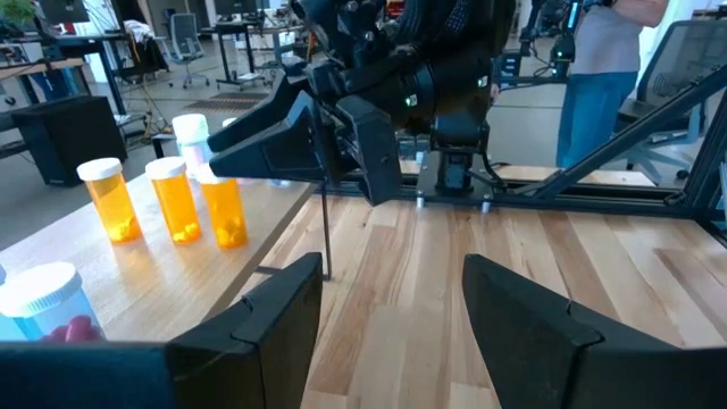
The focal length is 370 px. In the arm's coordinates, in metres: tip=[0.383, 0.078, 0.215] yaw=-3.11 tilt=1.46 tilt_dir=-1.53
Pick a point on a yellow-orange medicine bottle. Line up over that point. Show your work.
Yellow-orange medicine bottle: pixel (165, 169)
Where the gripper would land: below the picture
Gap right in the picture: about -0.154 m
Gap up in the picture: about 0.154 m
Picture right, in the arm's axes = (cos(yaw), sin(yaw)) = (cos(-3.11), sin(-3.11)) = (-1.000, -0.032)
Picture up, in the arm's axes = (-sin(yaw), cos(yaw)) = (0.032, -1.000)
Move = gap right * picture right + gap up * picture up = -0.154 * (-1.000, -0.032) + 0.154 * (0.032, -1.000) = (0.159, -0.149) m
Target = tip + move = (0.383, 0.078) + (0.159, -0.149) = (0.542, -0.071) m
Length of the move = sqrt(0.159^2 + (-0.149)^2) = 0.218 m
Lined up before moving (within 0.02 m)? 0.218 >= 0.02, so no
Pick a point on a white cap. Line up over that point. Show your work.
White cap: pixel (43, 285)
Where the gripper would land: below the picture
Gap right in the picture: about -0.145 m
Gap up in the picture: about 0.031 m
Picture right, in the arm's axes = (cos(yaw), sin(yaw)) = (cos(-3.11), sin(-3.11)) = (-1.000, -0.032)
Picture up, in the arm's axes = (-sin(yaw), cos(yaw)) = (0.032, -1.000)
Move = gap right * picture right + gap up * picture up = -0.145 * (-1.000, -0.032) + 0.031 * (0.032, -1.000) = (0.146, -0.026) m
Target = tip + move = (0.383, 0.078) + (0.146, -0.026) = (0.529, 0.052) m
Length of the move = sqrt(0.146^2 + (-0.026)^2) = 0.148 m
Lined up before moving (within 0.02 m)? 0.148 >= 0.02, so no
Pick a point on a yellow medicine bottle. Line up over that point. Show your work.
Yellow medicine bottle: pixel (220, 191)
Where the gripper would land: below the picture
Gap right in the picture: about -0.114 m
Gap up in the picture: about 0.144 m
Picture right, in the arm's axes = (cos(yaw), sin(yaw)) = (cos(-3.11), sin(-3.11)) = (-1.000, -0.032)
Picture up, in the arm's axes = (-sin(yaw), cos(yaw)) = (0.032, -1.000)
Move = gap right * picture right + gap up * picture up = -0.114 * (-1.000, -0.032) + 0.144 * (0.032, -1.000) = (0.119, -0.140) m
Target = tip + move = (0.383, 0.078) + (0.119, -0.140) = (0.502, -0.062) m
Length of the move = sqrt(0.119^2 + (-0.140)^2) = 0.184 m
Lined up before moving (within 0.02 m)? 0.184 >= 0.02, so no
